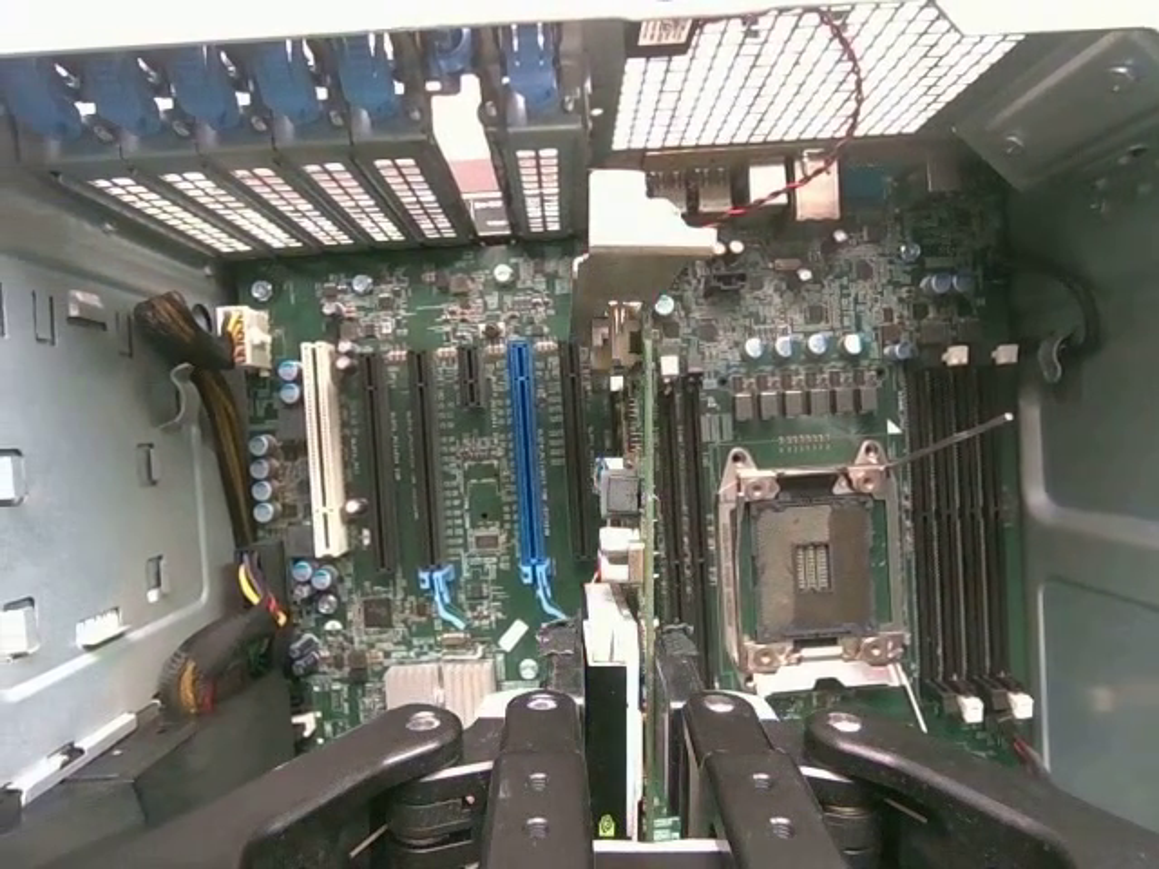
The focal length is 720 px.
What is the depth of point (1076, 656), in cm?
27.6
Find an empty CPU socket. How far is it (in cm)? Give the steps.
Location: (815, 562)
Endpoints: (807, 476), (810, 638)
Size in the image = sqrt((810 - 807)^2 + (638 - 476)^2) = 162 px
Physical size: about 6.7 cm
Distance from the camera = focal length * physical size / size in the image = 720 * 6.7 / 162 = 29.8 cm
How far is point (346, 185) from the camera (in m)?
0.22
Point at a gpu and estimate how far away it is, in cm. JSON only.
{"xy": [614, 681], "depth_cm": 13.0}
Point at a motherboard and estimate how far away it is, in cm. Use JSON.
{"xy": [471, 507], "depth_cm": 29.8}
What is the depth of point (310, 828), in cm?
8.0
